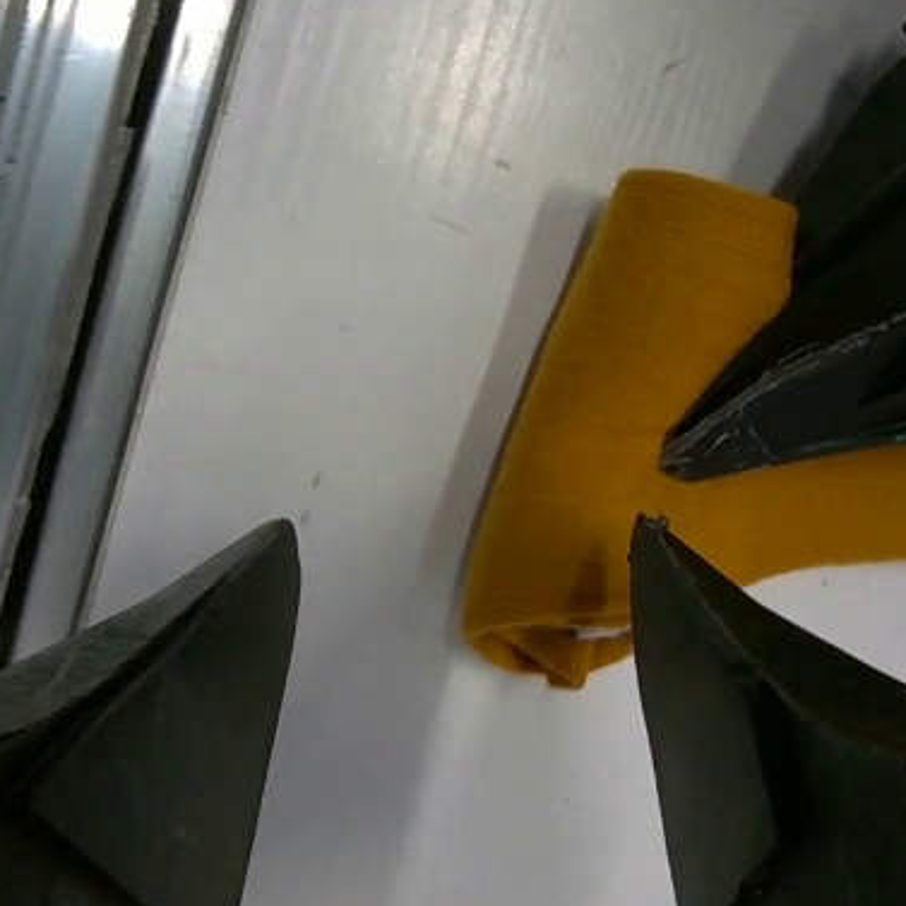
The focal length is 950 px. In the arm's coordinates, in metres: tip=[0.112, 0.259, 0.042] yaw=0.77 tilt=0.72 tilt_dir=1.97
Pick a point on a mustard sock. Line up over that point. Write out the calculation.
Mustard sock: at (683, 270)
Spot straight below the gripper: (410, 482)
Gap right in the image ≈ 0.042 m
Gap up in the image ≈ 0.042 m
Image right, in the arm's axes = (cos(yaw), sin(yaw)) = (cos(0.77), sin(0.77)) = (0.718, 0.696)
Image up, in the arm's axes = (-sin(yaw), cos(yaw)) = (-0.696, 0.718)
Move = gap right × image right + gap up × image up = 0.042 × (0.718, 0.696) + 0.042 × (-0.696, 0.718) = (0.001, 0.059) m
Target = tip + move = (0.112, 0.259) + (0.001, 0.059) = (0.113, 0.318) m
Length of the move = √(0.001² + 0.059²) = 0.059 m
Already lined up (within 0.02 m)? 0.059 ≥ 0.02, so no
